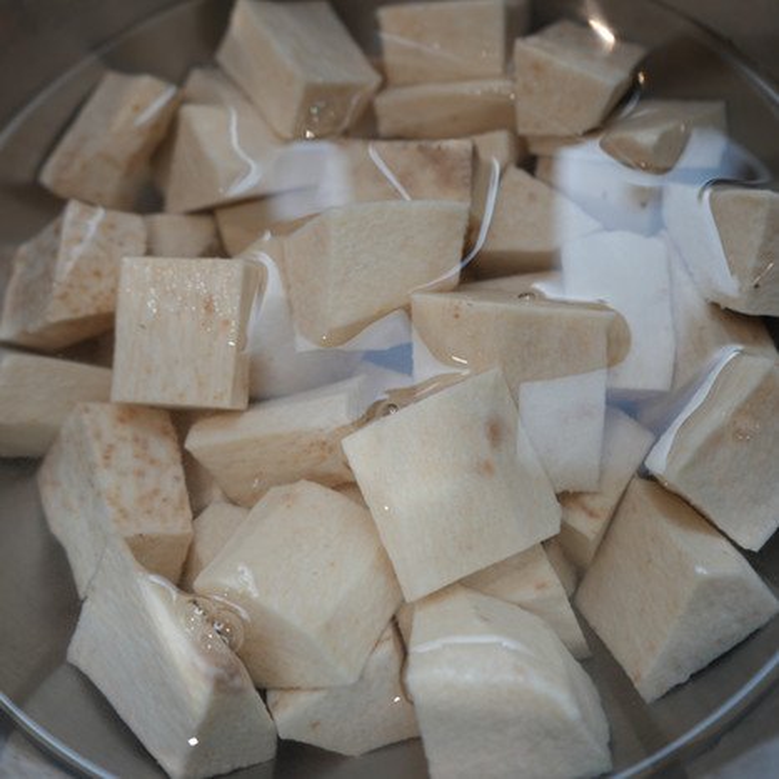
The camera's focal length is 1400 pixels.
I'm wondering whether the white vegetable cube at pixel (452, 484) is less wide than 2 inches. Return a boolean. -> True
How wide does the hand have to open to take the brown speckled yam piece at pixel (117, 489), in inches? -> 1.1 inches
